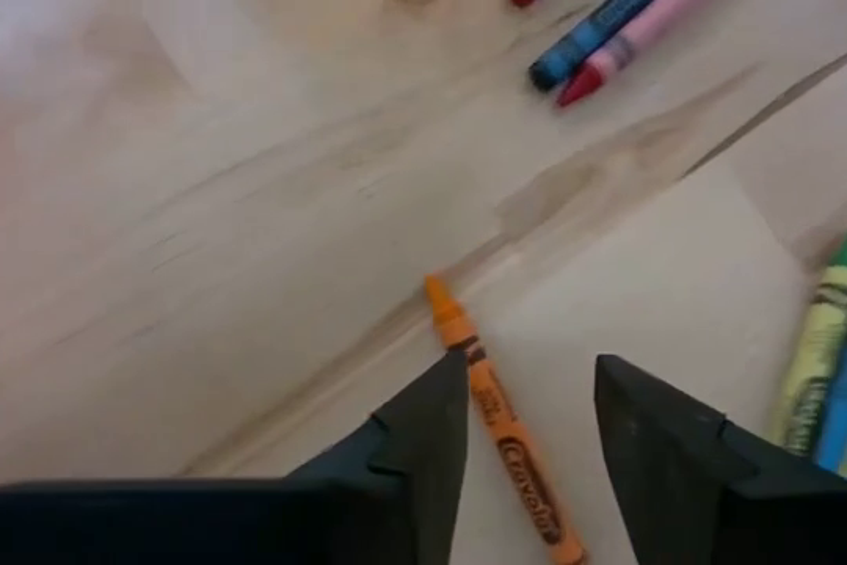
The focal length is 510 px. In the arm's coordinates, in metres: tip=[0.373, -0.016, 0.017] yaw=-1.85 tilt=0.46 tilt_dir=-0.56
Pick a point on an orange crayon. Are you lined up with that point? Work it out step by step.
Orange crayon: pixel (498, 432)
Spot straight below the gripper: (514, 368)
Offset right in the image: about -0.005 m
Offset up in the image: about -0.016 m
Image right, in the arm's axes = (cos(yaw), sin(yaw)) = (cos(-1.85), sin(-1.85)) = (-0.276, -0.961)
Image up, in the arm's axes = (-sin(yaw), cos(yaw)) = (0.961, -0.276)
Move = offset right * image right + offset up * image up = -0.005 * (-0.276, -0.961) + (-0.016) * (0.961, -0.276) = (-0.014, 0.009) m
New position = tip + move = (0.373, -0.016) + (-0.014, 0.009) = (0.359, -0.007) m
Distance to move = sqrt((-0.014)^2 + 0.009^2) = 0.017 m
Lined up (within 0.02 m)? 0.017 < 0.02, so yes
